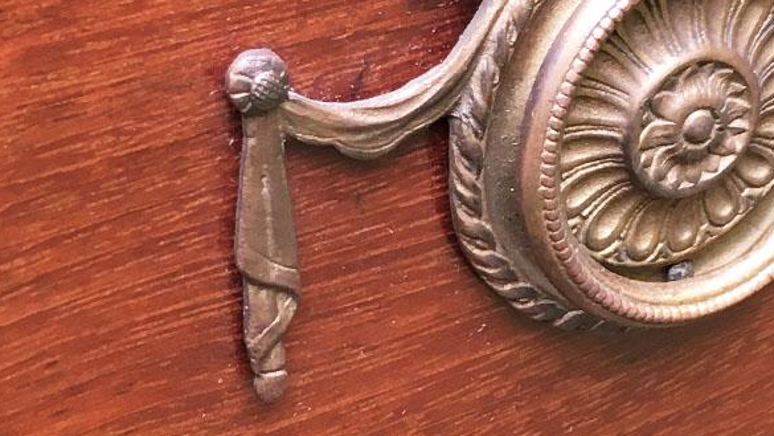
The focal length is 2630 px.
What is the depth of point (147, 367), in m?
0.296
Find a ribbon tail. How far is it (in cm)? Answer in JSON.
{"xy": [267, 252], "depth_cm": 29.5}
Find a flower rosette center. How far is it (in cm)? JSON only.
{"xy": [686, 117], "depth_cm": 31.5}
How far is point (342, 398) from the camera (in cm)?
31.2
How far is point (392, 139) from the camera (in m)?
0.299
